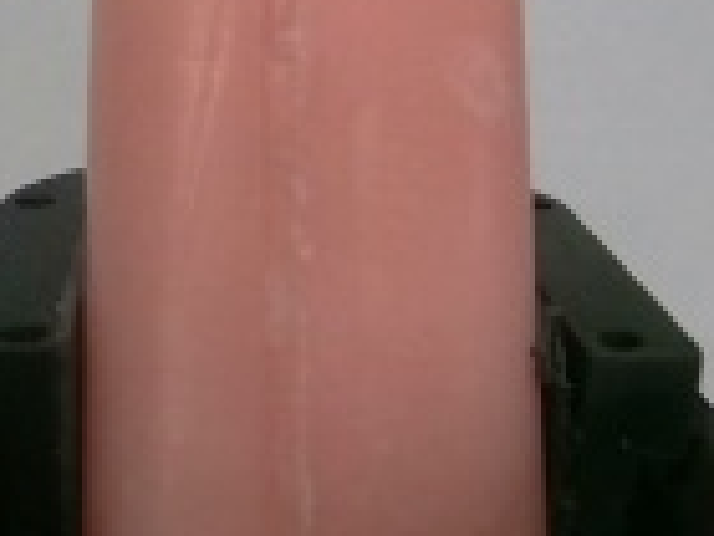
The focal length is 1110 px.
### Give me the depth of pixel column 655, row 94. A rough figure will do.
22cm

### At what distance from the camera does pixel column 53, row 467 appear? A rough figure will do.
8cm

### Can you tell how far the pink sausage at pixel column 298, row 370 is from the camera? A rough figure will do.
8cm

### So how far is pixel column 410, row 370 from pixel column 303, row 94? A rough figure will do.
2cm

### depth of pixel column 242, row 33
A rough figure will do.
8cm

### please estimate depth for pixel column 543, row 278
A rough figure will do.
9cm

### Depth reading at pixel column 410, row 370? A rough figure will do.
8cm

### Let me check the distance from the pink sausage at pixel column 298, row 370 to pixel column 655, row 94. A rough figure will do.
16cm

